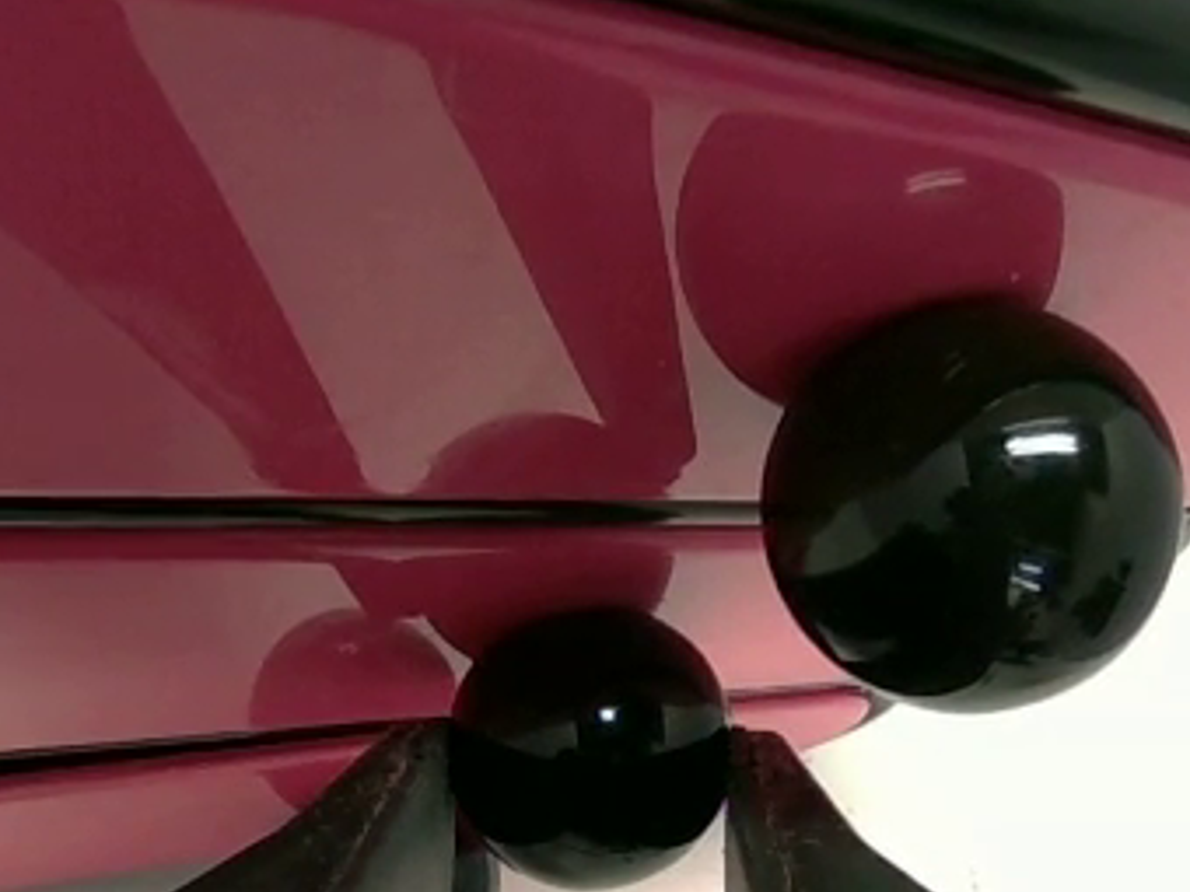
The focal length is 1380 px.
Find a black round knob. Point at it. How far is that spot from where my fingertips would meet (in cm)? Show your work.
Where the fingertips would meet: pixel (589, 759), depth ~ 14.9 cm
Black round knob: pixel (971, 466), depth ~ 9.1 cm
Ahead = object depth - fingertip depth = 9.1 - 14.9 = -5.8 cm
Right of the fingertips ~ 2.7 cm
Down from the fingertips ~ -2.6 cm
Distance = sqrt(ahead**2 + right**2 + down**2) = sqrt((-5.8)**2 + 2.7**2 + (-2.6)**2) = 6.9 cm
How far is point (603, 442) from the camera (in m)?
0.109
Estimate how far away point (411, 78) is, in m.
0.069
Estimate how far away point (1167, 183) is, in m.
0.094
